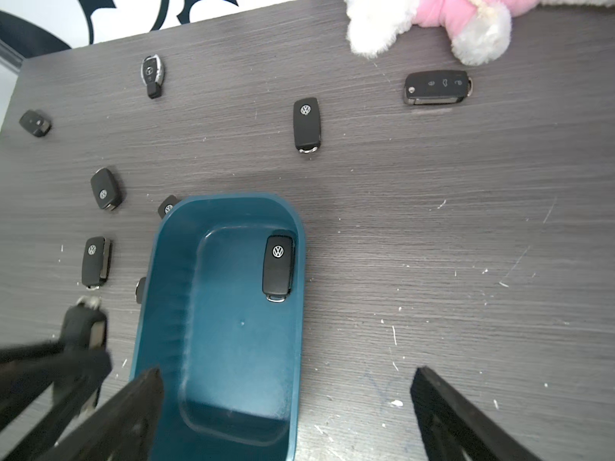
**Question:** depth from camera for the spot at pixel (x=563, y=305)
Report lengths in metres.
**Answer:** 0.241 metres

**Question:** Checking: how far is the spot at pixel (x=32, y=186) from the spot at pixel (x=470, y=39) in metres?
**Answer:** 0.702 metres

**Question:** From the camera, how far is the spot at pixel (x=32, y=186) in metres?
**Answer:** 0.446 metres

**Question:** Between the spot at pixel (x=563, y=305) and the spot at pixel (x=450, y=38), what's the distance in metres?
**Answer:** 0.283 metres

